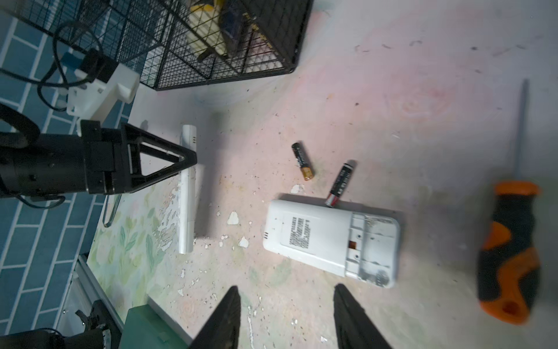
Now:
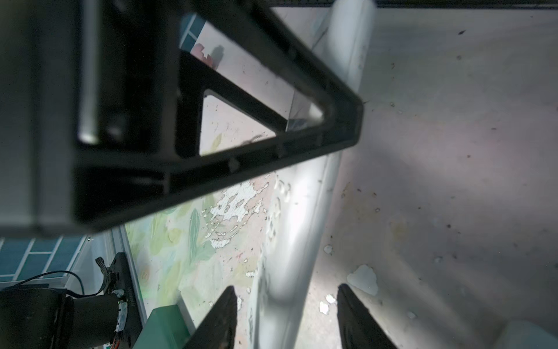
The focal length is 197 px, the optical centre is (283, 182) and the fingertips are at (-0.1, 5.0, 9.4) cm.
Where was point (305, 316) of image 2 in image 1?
[214, 254]
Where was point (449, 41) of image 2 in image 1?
[244, 95]
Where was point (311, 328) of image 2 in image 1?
[216, 258]
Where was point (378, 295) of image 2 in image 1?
[239, 222]
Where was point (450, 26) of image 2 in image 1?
[243, 88]
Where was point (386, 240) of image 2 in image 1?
[238, 195]
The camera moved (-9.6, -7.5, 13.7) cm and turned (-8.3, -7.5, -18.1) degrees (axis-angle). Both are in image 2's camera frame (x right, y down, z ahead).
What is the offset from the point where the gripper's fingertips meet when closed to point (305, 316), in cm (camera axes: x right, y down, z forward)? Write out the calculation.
Same point in image 1: (214, 254)
Lens distortion: small
Corrected for the turn = (214, 254) rotated by (8.3, 7.5, 18.1) degrees = (230, 202)
Shift in y = 202 - 316 = -114 px
Pixels from centre = 202 - 182 = 20 px
Depth = (focal length * move down - pixels from centre * move ahead) / shift = (197 * (-7.5) - 20 * 13.7) / (-114) = (-1477.5 - 274) / (-114) = -1751.5 / (-114) = 15.4 cm
Right of the camera ≈ 1.7 cm
Down from the camera ≈ 9.8 cm
From the fingertips = (right, down, depth) - fingertips = (1.7, 9.8, 15.4) - (-0.1, 5.0, 9.4) = (1.8, 4.8, 6.0) cm
Would closing now pinch that exact spot? no
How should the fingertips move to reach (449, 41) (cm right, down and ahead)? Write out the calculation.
Same point in image 1: (244, 95)
Lens distortion: small
Corrected for the turn = (244, 95) rotated by (8.3, 7.5, 18.1) degrees = (303, 55)
Shift in x = 303 - 449 = -146 px
Pixels from centre = 303 - 283 = 20 px
Depth = (focal length * move right - pixels from centre * move ahead) / shift = (197 * (-9.6) - 20 * 13.7) / (-146) = (-1891.2 - 274) / (-146) = -2165.2 / (-146) = 14.8 cm
Right of the camera ≈ 12.4 cm
Down from the camera ≈ -10.0 cm
From the fingertips = (right, down, depth) - fingertips = (12.4, -10.0, 14.8) - (-0.1, 5.0, 9.4) = (12.5, -15.0, 5.4) cm
Would closing now pinch that exact spot? no
